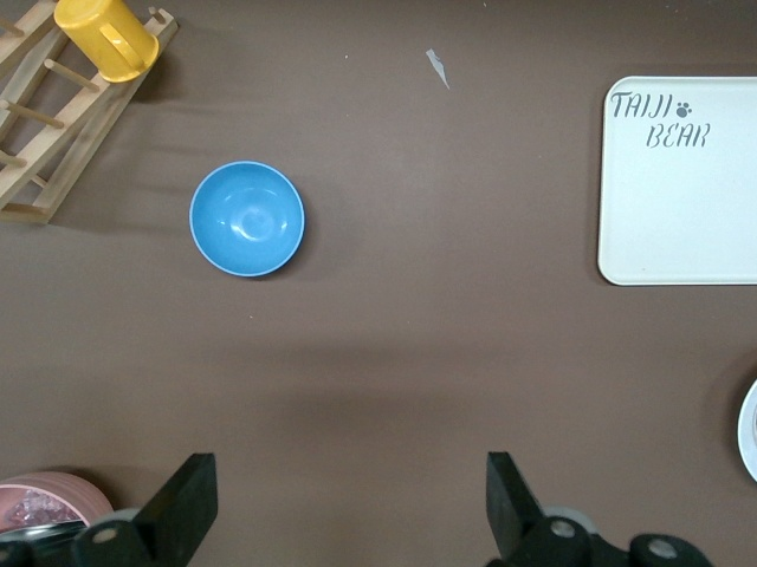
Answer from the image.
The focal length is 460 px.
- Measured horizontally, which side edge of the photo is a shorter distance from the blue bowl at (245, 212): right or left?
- Left
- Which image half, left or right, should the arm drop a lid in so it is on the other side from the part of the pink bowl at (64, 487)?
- Right
